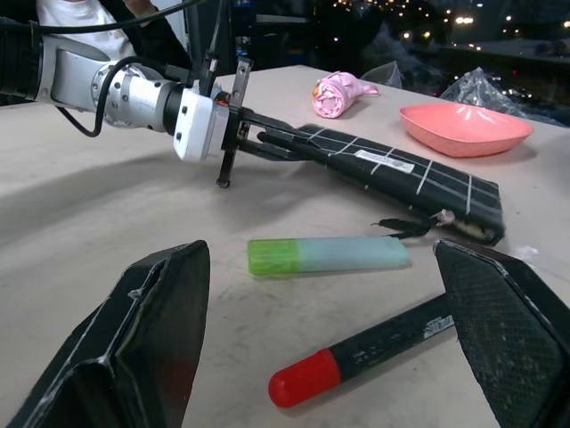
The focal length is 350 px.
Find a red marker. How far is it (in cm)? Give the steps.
Location: (335, 365)
Edge pixels: (353, 337), (369, 368)
Apparent size = sqrt((369 - 353)^2 + (368 - 337)^2) = 35 px
Real size: about 1.7 cm
Distance from the camera = focal length * real size / apparent size = 350 * 1.7 / 35 = 17.0 cm
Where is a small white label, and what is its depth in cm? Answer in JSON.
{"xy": [365, 155], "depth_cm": 31.7}
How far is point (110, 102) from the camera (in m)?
0.301
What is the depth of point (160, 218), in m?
0.304
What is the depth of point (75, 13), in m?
0.858
